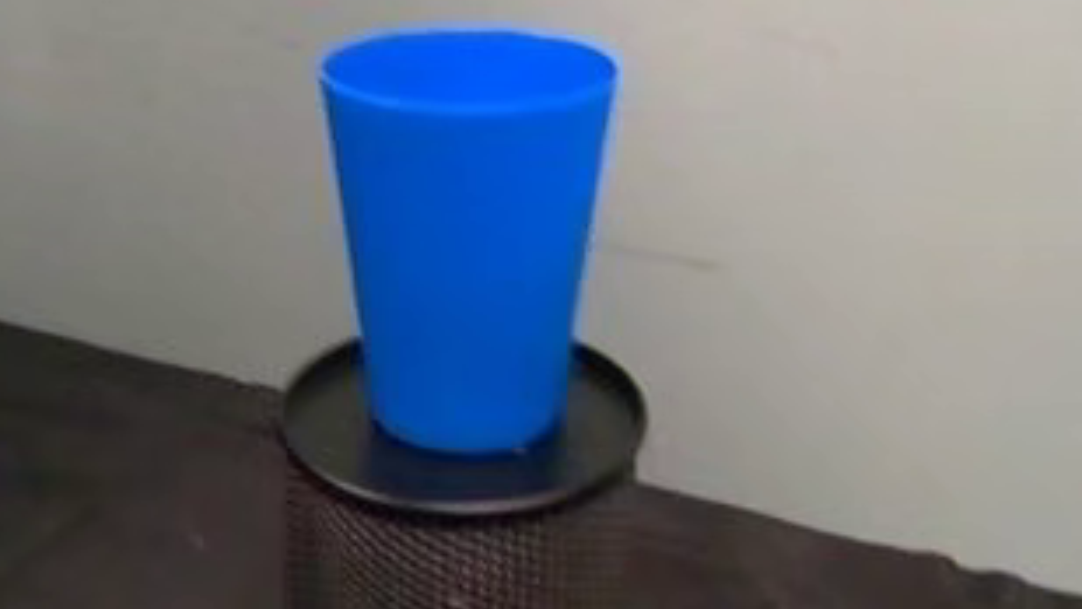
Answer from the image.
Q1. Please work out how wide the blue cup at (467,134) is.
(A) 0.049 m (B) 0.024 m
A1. (A) 0.049 m

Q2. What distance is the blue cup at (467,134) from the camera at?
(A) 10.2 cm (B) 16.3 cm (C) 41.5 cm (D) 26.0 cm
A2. (D) 26.0 cm

